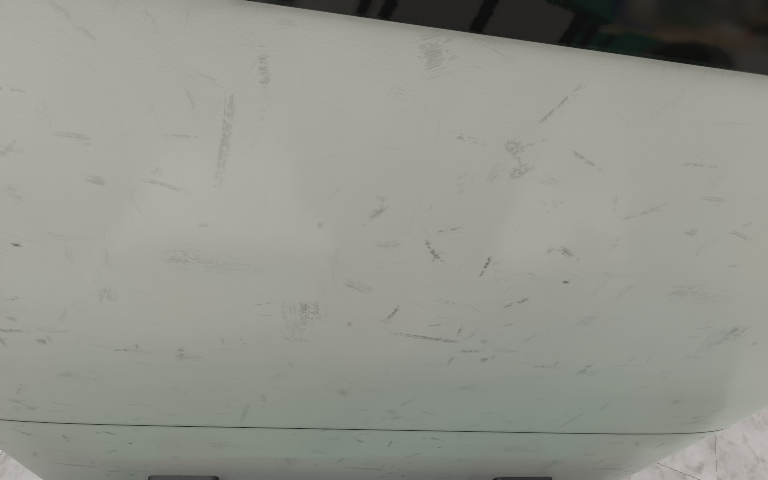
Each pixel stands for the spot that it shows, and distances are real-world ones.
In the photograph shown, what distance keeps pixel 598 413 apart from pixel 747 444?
1772 mm

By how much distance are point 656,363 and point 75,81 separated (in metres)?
0.24

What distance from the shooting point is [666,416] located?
0.936 feet

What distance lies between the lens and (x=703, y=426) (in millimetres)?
304

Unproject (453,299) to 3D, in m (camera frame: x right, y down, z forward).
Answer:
(0.024, 0.021, 0.184)

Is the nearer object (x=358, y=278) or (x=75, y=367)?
(x=358, y=278)

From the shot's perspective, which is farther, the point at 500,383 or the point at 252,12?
the point at 500,383

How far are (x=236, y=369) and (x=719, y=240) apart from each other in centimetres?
18.2

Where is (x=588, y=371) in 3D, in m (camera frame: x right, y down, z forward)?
(0.091, 0.058, 0.235)

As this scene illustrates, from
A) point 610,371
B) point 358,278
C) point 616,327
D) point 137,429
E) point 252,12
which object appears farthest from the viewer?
point 137,429

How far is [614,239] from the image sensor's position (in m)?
0.16

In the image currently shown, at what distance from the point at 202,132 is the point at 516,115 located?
74mm

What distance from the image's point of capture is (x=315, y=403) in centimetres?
25.0

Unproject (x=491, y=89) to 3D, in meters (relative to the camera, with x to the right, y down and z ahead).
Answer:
(0.024, -0.034, 0.120)

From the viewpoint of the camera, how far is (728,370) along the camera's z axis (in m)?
0.24

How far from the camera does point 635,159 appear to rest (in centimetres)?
13.8

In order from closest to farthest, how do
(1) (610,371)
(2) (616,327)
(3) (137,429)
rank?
(2) (616,327) < (1) (610,371) < (3) (137,429)

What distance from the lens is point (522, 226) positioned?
0.513ft

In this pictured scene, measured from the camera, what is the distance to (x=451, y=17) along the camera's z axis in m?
0.10

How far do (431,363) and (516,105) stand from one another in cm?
12.9

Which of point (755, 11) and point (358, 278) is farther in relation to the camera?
point (358, 278)

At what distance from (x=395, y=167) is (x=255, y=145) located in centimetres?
3.5

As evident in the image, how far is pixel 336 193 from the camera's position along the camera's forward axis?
0.467 ft
